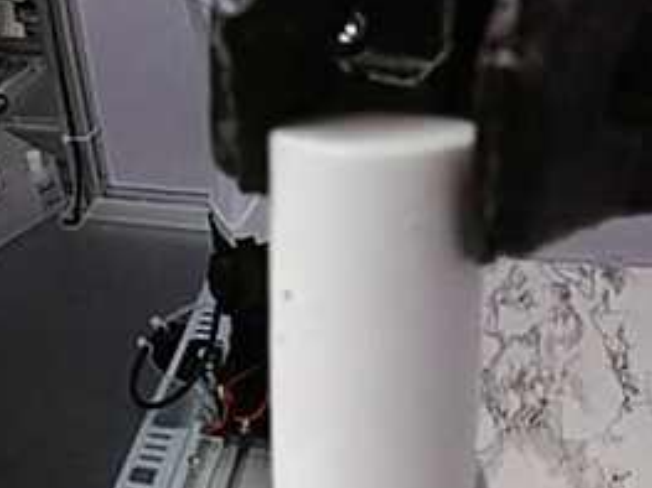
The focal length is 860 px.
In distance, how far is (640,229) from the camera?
797 mm

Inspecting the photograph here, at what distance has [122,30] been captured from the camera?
79.0 centimetres

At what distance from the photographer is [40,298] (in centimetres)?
76.4

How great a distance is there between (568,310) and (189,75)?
41.6 cm

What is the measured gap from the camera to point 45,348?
71.2cm

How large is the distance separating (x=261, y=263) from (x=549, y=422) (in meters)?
0.250

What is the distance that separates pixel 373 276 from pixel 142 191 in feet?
2.819

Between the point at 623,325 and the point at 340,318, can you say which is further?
the point at 623,325

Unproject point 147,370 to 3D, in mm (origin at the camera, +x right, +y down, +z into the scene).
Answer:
(-145, 105, 687)

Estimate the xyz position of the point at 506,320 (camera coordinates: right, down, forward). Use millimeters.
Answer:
(154, 67, 723)

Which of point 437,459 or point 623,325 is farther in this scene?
point 623,325

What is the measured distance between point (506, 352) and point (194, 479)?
0.885 ft

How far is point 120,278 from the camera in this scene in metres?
0.786

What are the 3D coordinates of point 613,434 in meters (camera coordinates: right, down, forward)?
(0.213, 0.148, 0.610)

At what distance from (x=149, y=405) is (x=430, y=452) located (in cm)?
60.3

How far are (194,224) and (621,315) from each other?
0.420m

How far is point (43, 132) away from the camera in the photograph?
3.314 ft

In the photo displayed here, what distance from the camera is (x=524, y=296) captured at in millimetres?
747

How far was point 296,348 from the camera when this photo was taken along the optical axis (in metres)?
0.060

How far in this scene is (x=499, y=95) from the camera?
0.070m
